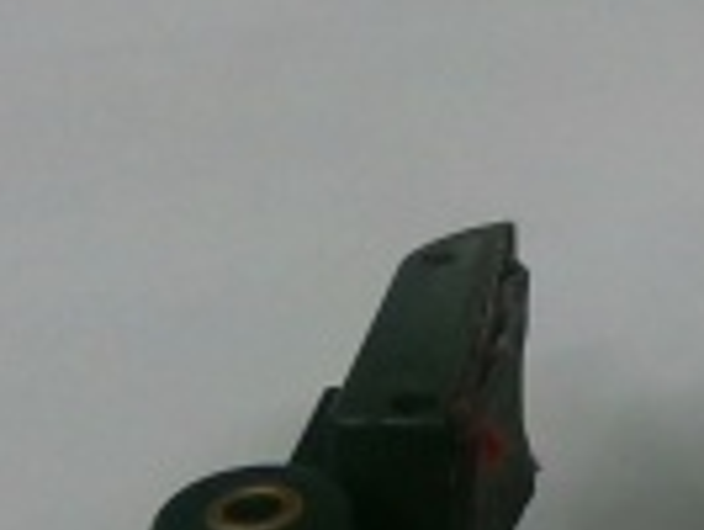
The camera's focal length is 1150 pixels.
Between the point at column 304, row 288 and the point at column 214, row 82, how far is it in cm? No need to be exact. Don't use digits.
five centimetres

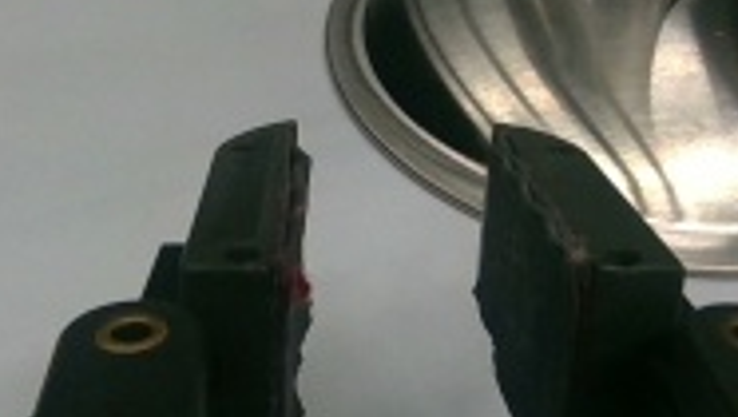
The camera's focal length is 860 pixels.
Between the point at column 632, row 176 and the point at column 406, row 307, how far is it in cm? No need to be exact. Don't use digits.
six centimetres

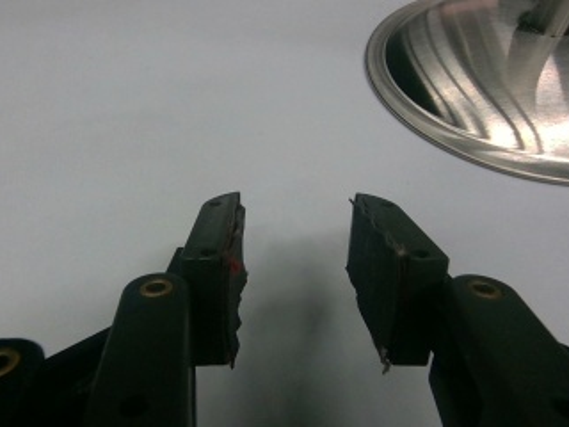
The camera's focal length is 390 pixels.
Between the point at column 134, row 153 and the point at column 555, row 248, how far is it in cm? No need to be exact. Don't use digits.
sixteen centimetres

